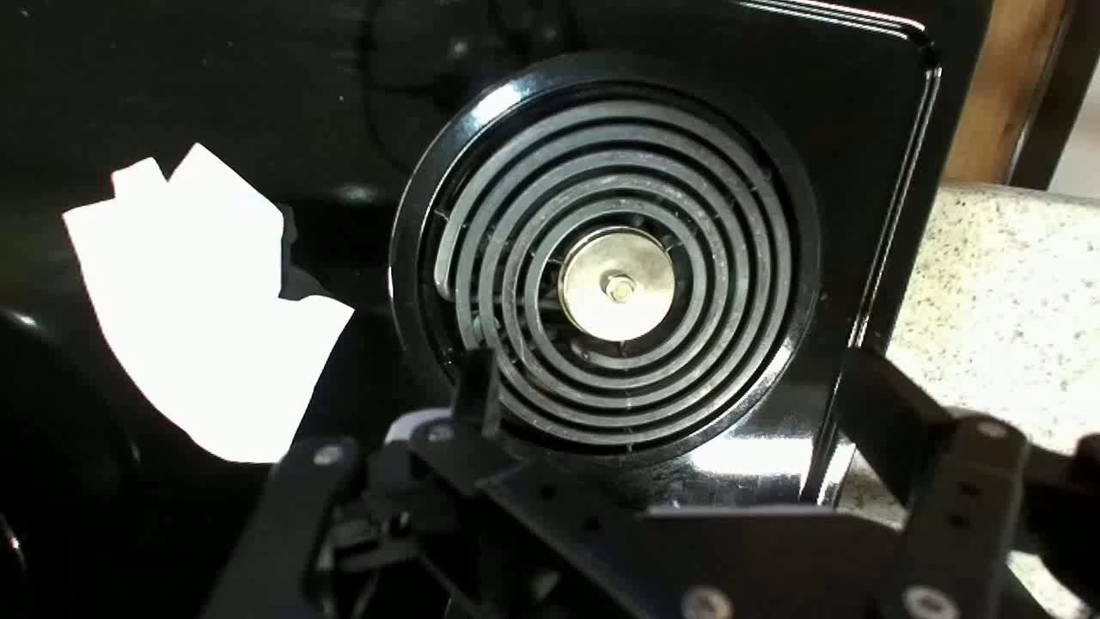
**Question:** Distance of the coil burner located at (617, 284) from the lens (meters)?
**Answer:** 0.330 m.

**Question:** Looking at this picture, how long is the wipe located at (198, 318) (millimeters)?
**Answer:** 153 mm.

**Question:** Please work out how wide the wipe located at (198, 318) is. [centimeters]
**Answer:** 10.5 cm.

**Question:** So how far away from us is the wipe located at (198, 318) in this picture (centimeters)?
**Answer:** 32.8 cm.

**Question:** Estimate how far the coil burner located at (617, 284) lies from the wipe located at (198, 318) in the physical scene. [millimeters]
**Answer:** 218 mm.

